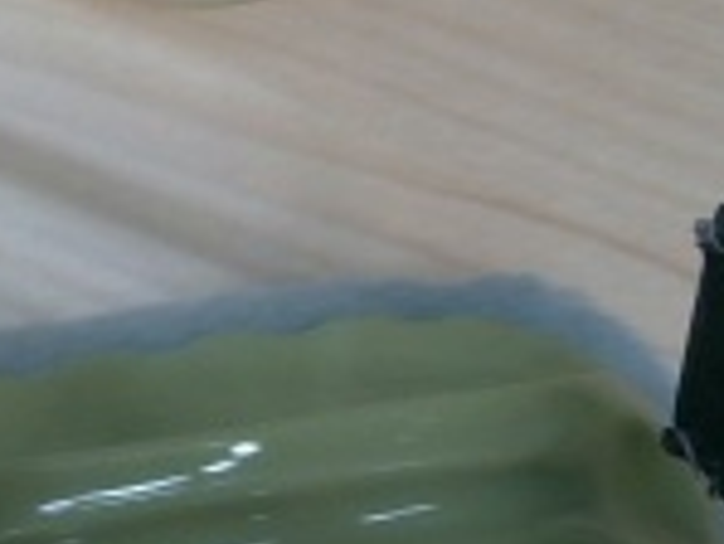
From the camera's viewpoint, the closer of point (711, 177) and point (235, 293) is point (235, 293).
Along the camera's viewing axis, point (298, 109) is 18.3 cm out.
Taking depth into account, point (235, 293) and point (624, 230) are 6.7 cm apart.
